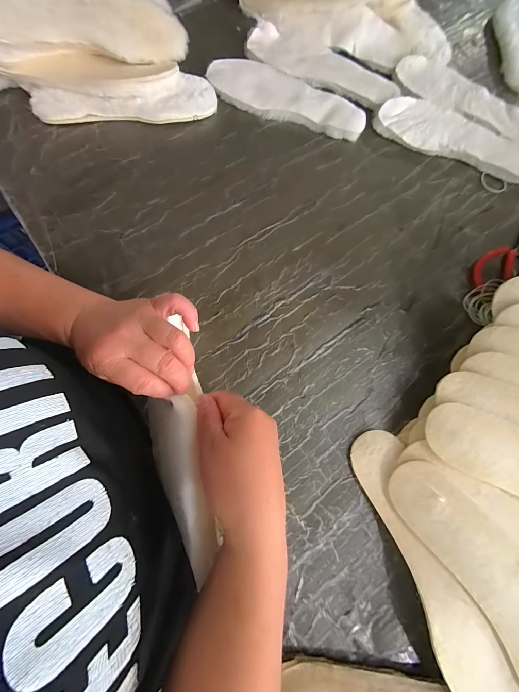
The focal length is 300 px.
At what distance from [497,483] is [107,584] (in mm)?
354

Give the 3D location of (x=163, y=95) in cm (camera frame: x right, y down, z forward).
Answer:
(-15.3, -40.2, 40.5)

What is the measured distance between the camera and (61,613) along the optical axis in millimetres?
168

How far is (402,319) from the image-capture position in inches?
16.30

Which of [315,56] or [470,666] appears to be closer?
[470,666]

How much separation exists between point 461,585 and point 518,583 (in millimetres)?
48

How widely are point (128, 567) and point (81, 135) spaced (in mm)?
542

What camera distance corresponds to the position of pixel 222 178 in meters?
0.420

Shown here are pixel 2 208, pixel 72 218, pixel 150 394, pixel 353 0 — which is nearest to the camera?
pixel 150 394

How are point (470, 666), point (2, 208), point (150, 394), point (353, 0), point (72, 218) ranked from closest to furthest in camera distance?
point (150, 394)
point (470, 666)
point (72, 218)
point (353, 0)
point (2, 208)

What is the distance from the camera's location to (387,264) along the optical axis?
426 millimetres

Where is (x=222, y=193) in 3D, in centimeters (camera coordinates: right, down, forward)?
(-5.7, -23.8, 41.6)

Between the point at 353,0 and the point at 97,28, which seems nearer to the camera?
the point at 97,28

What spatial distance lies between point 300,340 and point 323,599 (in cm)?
26.8

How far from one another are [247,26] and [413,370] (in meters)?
0.672

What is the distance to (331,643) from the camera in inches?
13.20

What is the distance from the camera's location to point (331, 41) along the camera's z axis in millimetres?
468

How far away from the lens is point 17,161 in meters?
0.381

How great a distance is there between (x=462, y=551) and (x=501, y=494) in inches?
2.68

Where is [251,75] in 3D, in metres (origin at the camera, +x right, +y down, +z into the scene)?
(-0.015, -0.460, 0.433)

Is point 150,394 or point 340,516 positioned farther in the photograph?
point 340,516

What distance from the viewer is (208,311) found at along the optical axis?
0.382 m

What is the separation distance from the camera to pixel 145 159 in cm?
40.9
